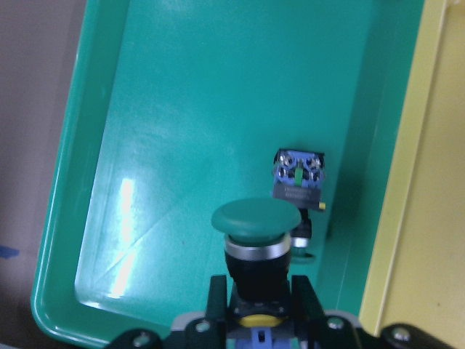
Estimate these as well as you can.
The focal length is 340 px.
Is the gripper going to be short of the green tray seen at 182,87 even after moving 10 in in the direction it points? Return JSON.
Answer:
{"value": false}
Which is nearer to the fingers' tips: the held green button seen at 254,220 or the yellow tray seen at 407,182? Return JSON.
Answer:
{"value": "held green button"}
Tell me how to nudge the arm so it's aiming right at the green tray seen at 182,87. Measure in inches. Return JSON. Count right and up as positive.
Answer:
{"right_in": -2.1, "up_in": 4.5}
